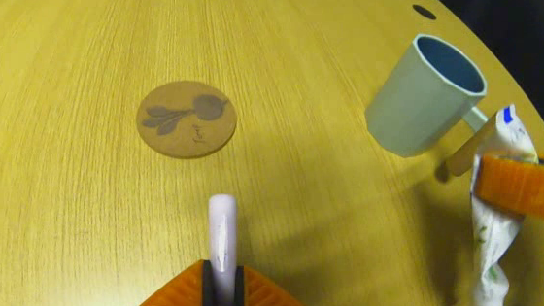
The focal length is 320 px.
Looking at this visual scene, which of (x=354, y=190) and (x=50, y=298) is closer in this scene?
(x=50, y=298)

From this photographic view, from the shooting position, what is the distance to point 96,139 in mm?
209

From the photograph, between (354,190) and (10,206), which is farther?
(354,190)

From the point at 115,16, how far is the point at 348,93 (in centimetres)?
28.3

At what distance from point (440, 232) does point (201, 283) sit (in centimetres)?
21.3

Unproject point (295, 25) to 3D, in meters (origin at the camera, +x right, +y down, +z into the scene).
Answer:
(0.034, -0.177, 0.355)

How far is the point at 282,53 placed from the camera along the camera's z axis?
1.032 ft

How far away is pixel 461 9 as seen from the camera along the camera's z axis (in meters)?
0.615

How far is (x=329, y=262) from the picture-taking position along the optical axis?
0.659ft

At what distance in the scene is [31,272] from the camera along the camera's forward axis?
0.468ft

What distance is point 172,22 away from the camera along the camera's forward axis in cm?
30.9

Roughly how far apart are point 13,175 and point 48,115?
6.7 cm

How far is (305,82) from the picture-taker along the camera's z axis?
0.296 m

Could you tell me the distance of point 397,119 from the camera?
0.242 meters

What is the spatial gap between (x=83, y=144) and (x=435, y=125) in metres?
0.276

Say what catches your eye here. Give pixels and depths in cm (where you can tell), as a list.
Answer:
- hanging tube (493, 256)
- pale toothbrush (222, 231): 13.5 cm
- round brown coaster (187, 119)
- cup (425, 95): 20.9 cm

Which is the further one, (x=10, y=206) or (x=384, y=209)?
(x=384, y=209)

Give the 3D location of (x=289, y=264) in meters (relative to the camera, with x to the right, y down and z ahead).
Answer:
(0.013, 0.084, 0.194)
